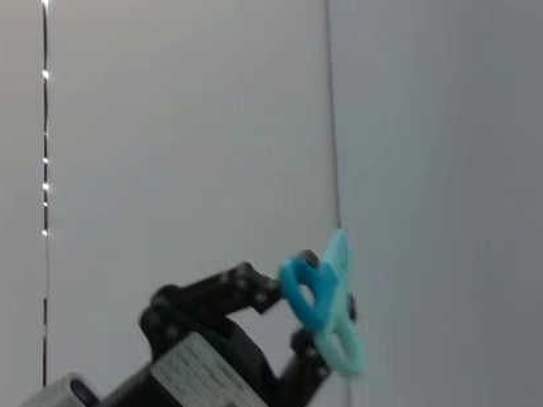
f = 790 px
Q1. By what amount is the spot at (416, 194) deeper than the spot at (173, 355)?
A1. 455 mm

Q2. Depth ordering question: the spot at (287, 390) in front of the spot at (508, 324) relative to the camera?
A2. Yes

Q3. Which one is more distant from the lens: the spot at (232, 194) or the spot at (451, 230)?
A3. The spot at (232, 194)

